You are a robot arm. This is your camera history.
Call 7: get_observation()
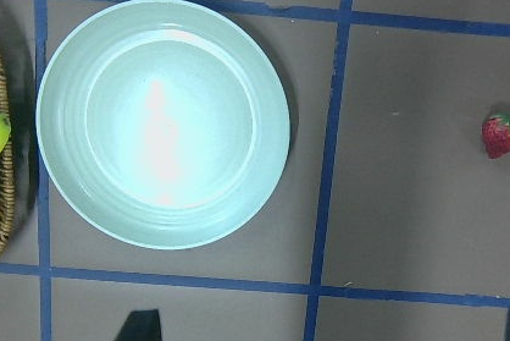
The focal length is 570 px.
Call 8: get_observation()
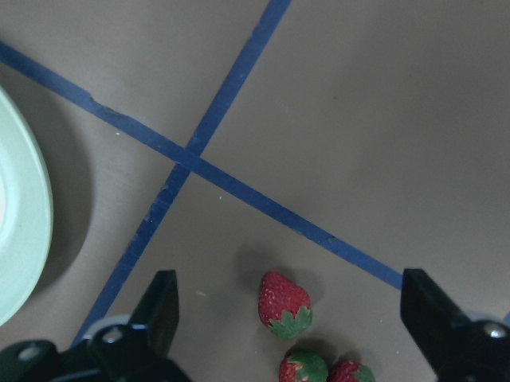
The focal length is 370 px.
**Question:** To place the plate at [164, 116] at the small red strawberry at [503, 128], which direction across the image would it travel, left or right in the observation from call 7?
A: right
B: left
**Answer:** A

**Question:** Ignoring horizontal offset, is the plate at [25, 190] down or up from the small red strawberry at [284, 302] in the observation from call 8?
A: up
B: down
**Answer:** A

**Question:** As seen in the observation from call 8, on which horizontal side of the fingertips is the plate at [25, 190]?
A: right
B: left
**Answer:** B

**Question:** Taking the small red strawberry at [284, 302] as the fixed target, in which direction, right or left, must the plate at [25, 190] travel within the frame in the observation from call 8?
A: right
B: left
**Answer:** A

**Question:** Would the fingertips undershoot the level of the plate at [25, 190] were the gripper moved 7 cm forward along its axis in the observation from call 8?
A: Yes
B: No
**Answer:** B

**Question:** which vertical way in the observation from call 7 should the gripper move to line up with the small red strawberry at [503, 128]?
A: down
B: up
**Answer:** B

